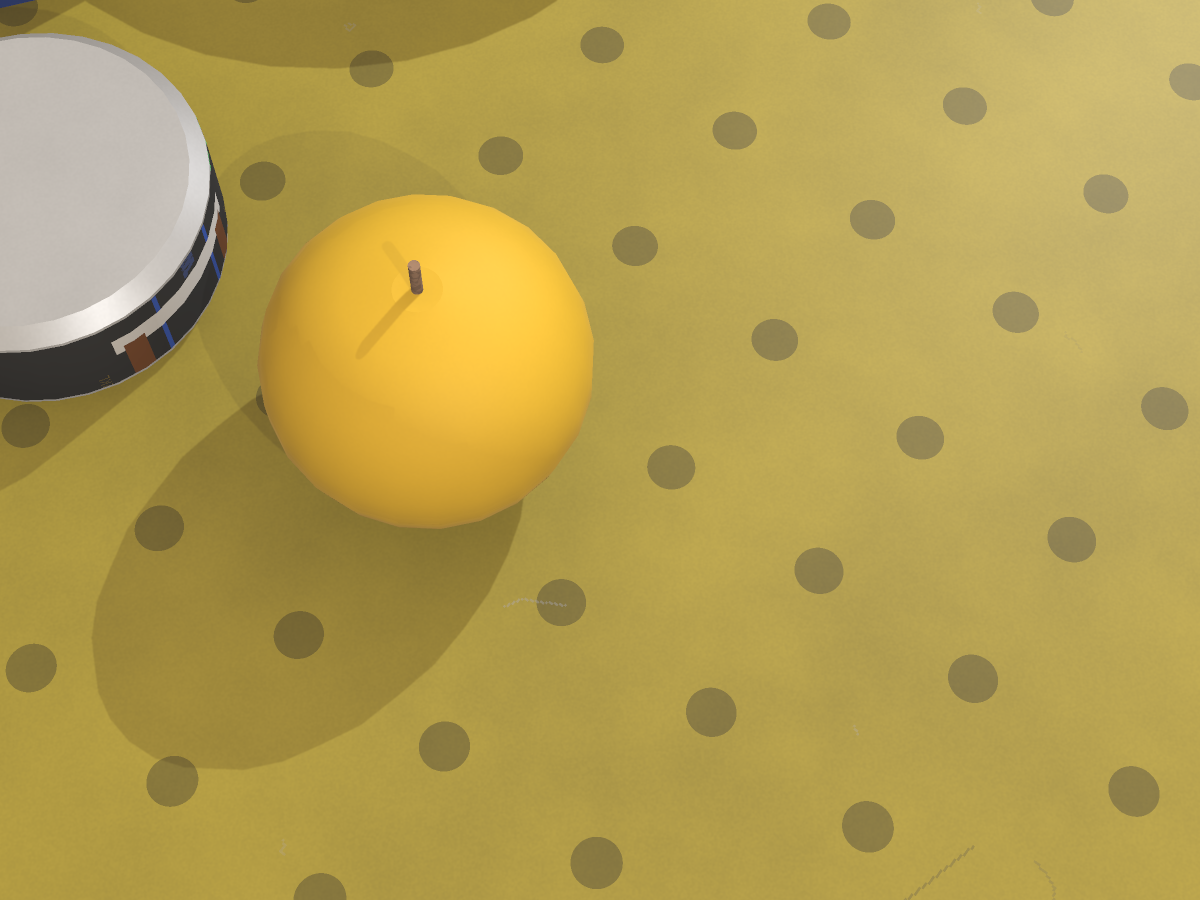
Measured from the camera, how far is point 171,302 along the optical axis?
0.45 metres

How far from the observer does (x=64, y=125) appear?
0.46 meters

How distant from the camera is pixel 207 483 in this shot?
45.8 centimetres

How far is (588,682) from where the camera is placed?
1.446 feet

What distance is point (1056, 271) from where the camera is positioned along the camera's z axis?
485 millimetres

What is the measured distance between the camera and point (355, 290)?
0.40 metres

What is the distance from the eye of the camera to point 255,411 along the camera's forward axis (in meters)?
0.47

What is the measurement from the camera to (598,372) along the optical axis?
0.47m

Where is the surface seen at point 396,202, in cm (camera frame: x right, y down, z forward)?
(-4.4, -5.3, 42.2)

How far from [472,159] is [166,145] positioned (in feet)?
0.26

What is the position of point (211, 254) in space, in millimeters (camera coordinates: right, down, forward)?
(-92, -46, 463)

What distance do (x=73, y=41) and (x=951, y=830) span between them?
0.27 m

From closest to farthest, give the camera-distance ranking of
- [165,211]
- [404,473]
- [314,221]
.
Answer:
[404,473] < [165,211] < [314,221]

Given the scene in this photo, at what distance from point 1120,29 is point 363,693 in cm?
26.2

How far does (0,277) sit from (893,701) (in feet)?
0.73

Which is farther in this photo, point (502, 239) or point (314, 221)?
point (314, 221)

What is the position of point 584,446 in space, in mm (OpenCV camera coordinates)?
(-4, -1, 464)

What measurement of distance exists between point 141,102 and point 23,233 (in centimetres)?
4.2

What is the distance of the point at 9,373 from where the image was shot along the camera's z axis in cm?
44.7

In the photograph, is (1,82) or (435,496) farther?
(1,82)

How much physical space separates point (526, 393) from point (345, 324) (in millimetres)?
40

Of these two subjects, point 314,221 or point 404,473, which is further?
point 314,221

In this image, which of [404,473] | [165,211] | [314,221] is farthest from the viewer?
[314,221]
